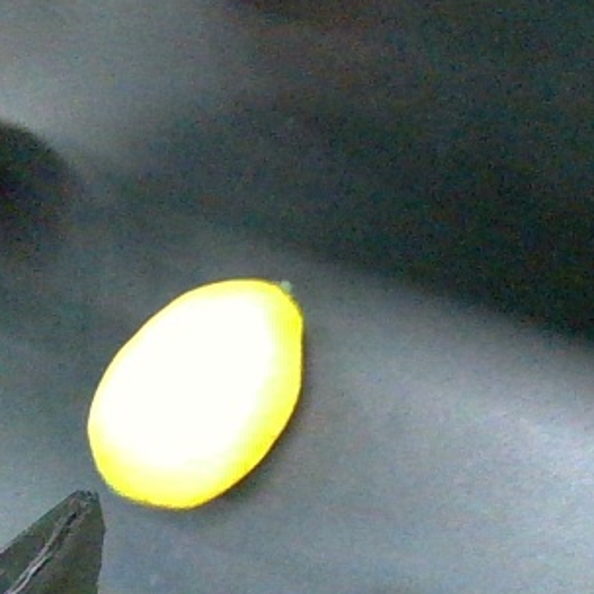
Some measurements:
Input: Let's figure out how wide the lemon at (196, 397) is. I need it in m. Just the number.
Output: 0.056
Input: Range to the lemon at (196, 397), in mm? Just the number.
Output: 236
